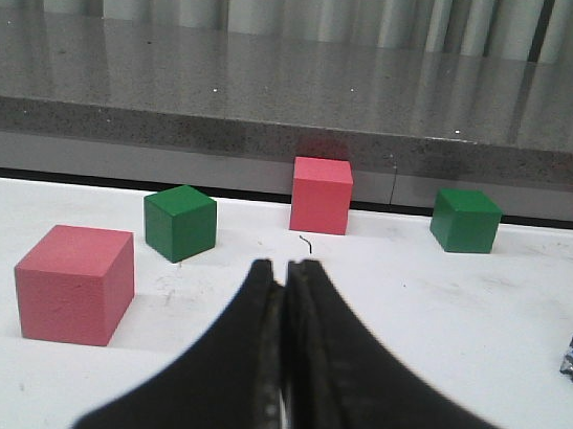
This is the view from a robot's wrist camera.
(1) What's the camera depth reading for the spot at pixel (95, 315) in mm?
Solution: about 357 millimeters
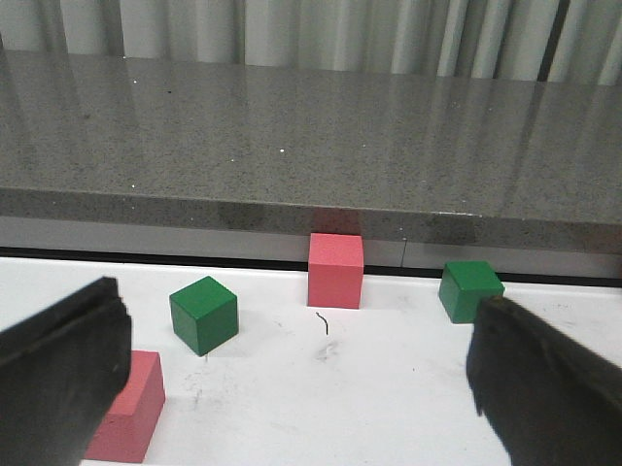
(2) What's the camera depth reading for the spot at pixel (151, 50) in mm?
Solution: about 1087 millimeters
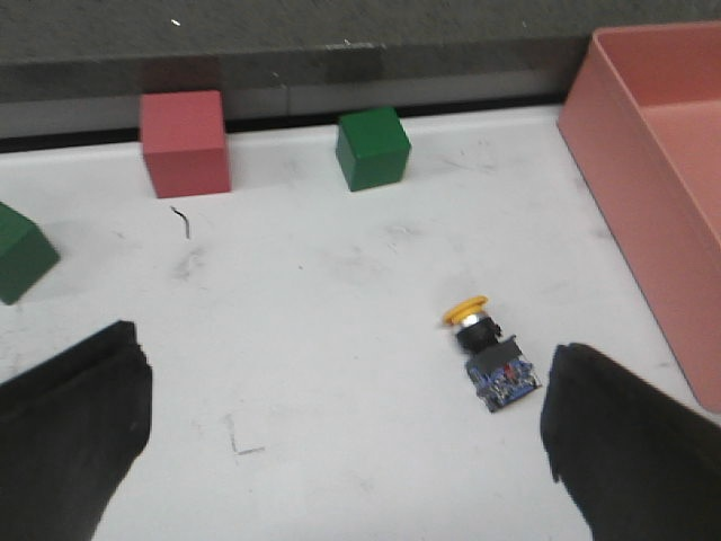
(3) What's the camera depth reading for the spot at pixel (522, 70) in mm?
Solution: about 495 millimeters
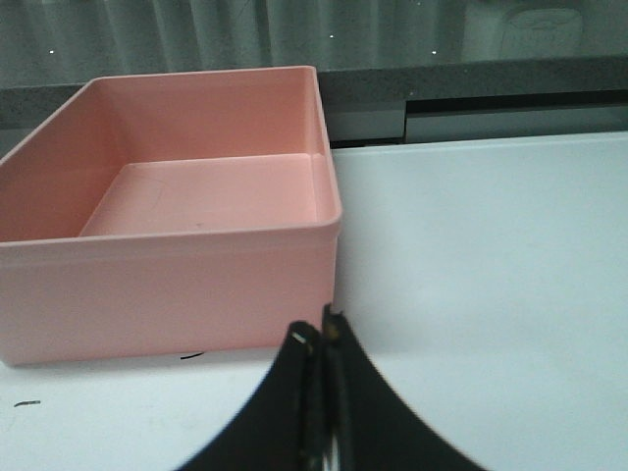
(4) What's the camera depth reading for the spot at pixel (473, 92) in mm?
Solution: about 546 millimeters
